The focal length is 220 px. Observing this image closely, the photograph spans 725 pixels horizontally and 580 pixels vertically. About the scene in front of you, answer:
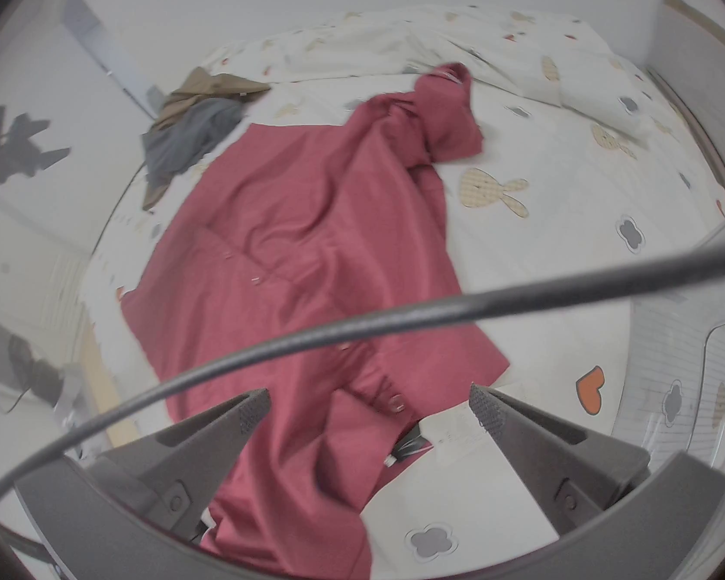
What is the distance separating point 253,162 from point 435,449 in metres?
0.45

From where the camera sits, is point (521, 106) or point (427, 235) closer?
point (427, 235)

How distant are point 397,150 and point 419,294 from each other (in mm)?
161

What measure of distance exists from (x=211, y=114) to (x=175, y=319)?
1.592 ft

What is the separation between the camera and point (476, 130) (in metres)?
0.19

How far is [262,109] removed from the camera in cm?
44.3

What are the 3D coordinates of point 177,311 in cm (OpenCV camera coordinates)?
(-27.8, 3.4, 28.1)

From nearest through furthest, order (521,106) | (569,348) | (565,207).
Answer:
1. (569,348)
2. (565,207)
3. (521,106)

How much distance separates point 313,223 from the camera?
0.24 metres

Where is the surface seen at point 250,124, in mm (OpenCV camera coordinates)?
(-259, -375, 407)

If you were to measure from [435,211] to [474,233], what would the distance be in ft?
0.15

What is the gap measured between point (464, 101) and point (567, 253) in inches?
7.00

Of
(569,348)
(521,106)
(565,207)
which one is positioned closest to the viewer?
(569,348)

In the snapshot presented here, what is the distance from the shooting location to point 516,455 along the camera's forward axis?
5.6cm

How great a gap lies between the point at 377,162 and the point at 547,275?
0.636 ft

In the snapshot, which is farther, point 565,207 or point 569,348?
point 565,207

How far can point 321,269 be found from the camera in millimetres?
219

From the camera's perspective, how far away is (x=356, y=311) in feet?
0.64

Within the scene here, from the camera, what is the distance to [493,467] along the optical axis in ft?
0.45

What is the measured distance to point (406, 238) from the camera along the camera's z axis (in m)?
0.20

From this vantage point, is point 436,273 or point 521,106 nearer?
point 436,273

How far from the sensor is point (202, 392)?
210mm

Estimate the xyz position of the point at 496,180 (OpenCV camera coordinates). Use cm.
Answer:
(15.0, -12.3, 21.2)
